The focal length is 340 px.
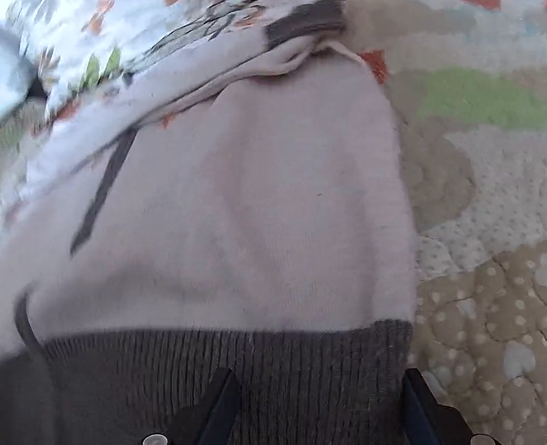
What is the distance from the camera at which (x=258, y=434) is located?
0.318 ft

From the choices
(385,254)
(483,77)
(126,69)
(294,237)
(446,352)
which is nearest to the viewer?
(446,352)

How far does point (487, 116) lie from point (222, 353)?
182 millimetres

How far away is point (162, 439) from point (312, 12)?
0.330m

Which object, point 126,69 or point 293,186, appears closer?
point 293,186

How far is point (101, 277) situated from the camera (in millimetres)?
161

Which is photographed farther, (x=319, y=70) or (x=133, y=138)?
(x=133, y=138)

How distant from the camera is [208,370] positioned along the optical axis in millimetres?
115

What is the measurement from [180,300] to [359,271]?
0.247ft

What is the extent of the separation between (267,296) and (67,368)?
0.379 ft

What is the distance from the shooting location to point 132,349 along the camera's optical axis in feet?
0.435

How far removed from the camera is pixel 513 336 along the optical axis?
0.283 ft

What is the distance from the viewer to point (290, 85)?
227 millimetres

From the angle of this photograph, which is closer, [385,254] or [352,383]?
[352,383]

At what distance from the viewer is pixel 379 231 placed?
0.127m

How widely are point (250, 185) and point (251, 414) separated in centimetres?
10.6

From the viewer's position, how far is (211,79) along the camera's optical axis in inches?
10.04

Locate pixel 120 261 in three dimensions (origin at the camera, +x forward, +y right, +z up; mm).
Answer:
(163, -79, -17)

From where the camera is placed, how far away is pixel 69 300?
6.40 inches

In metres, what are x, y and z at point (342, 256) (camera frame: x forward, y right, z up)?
(0.126, 0.026, -0.012)

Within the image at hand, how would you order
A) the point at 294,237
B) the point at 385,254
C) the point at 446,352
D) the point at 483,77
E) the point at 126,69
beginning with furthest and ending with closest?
1. the point at 126,69
2. the point at 483,77
3. the point at 294,237
4. the point at 385,254
5. the point at 446,352

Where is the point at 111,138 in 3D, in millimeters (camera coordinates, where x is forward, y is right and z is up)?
(282, -147, 81)

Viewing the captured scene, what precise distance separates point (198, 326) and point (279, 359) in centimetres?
3.8
